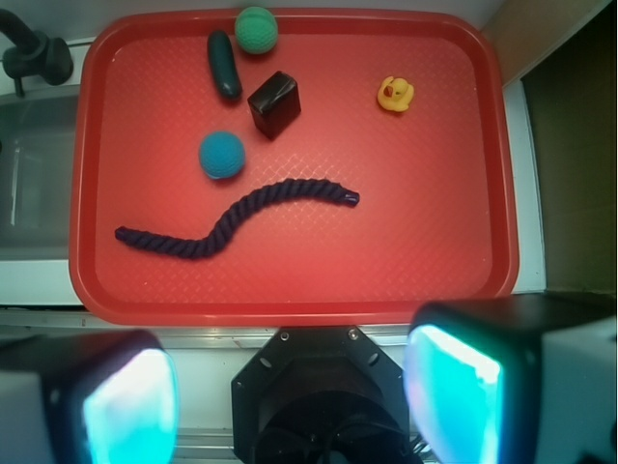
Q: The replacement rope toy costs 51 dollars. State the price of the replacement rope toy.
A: 51 dollars
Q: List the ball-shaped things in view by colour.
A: a green ball and a blue ball
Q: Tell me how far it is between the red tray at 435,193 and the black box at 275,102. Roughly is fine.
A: Close to 169 mm.
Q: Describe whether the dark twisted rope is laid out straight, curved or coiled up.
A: The rope is laid out in a curved, S-like shape.
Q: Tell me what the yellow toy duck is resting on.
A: a red tray
